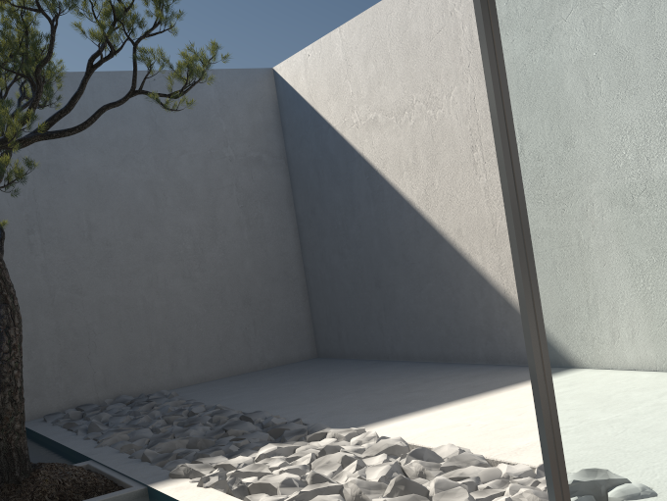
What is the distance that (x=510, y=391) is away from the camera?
4.82m

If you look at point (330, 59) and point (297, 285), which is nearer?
point (330, 59)

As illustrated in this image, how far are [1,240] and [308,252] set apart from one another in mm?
3991

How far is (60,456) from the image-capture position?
5326mm

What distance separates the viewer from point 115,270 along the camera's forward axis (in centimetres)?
730

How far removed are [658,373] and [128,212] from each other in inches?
236

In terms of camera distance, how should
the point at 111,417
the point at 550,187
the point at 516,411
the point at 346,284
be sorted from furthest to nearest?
the point at 346,284 → the point at 111,417 → the point at 516,411 → the point at 550,187

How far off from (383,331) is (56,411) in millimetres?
2704

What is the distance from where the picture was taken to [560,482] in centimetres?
180

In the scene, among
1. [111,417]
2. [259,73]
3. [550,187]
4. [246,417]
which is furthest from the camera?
[259,73]

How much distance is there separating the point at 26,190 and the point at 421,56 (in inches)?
130

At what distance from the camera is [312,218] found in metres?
7.89

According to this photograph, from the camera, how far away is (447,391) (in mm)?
5153

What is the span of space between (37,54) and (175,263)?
169 inches

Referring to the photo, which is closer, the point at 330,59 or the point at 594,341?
the point at 594,341

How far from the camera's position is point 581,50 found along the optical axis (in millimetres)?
1956

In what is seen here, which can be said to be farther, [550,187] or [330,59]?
[330,59]

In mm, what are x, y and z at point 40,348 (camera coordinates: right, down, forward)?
(-2332, 782, 6957)

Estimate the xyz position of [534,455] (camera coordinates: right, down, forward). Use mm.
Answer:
(791, 807, 3375)

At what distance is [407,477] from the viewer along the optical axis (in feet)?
11.1

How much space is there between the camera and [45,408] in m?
6.93

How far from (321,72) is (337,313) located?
2107mm

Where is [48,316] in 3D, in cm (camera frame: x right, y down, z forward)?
(-228, 53, 701)
